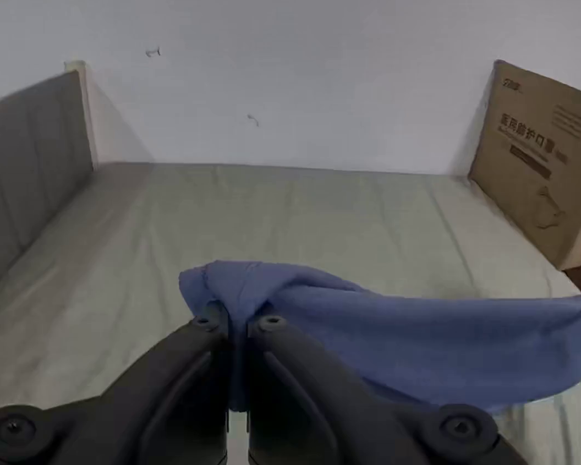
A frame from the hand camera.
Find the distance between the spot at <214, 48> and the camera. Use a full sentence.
From the viewpoint of this photo, the spot at <214, 48> is 811 mm away.
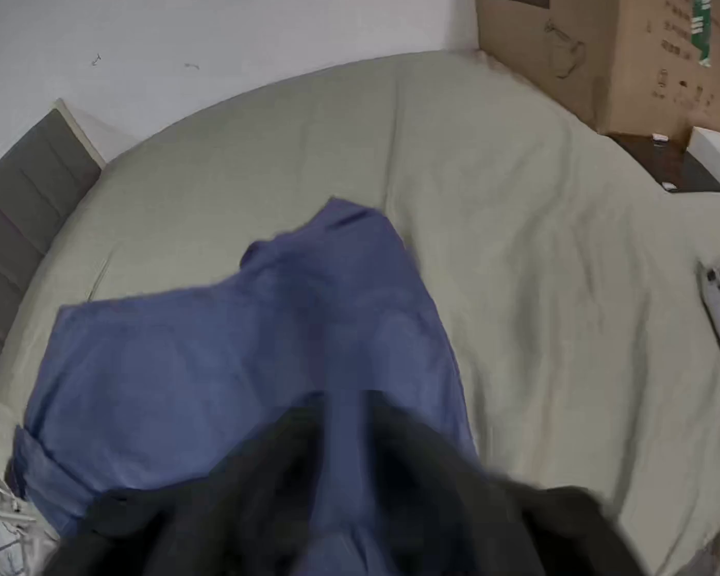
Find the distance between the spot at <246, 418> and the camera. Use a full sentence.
From the viewpoint of this photo, the spot at <246, 418> is 209 mm away.
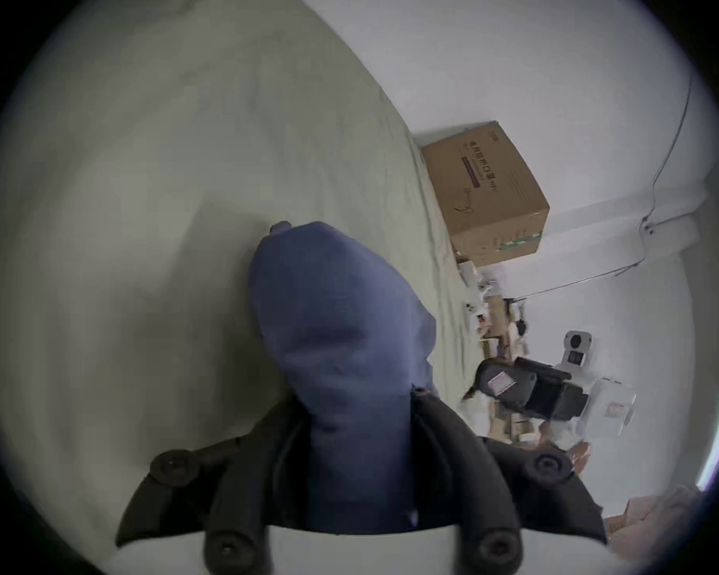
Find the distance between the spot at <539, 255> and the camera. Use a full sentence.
From the viewpoint of this photo, the spot at <539, 255> is 1963 mm away.
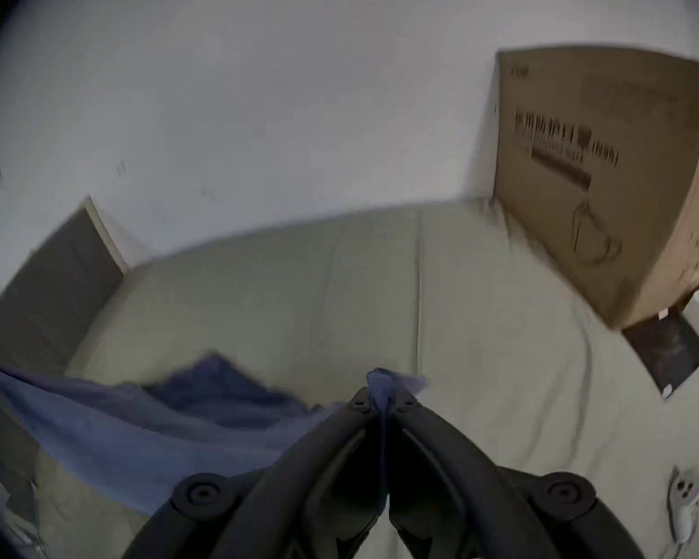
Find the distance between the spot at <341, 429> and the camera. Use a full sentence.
From the viewpoint of this photo, the spot at <341, 429> is 77 mm away.
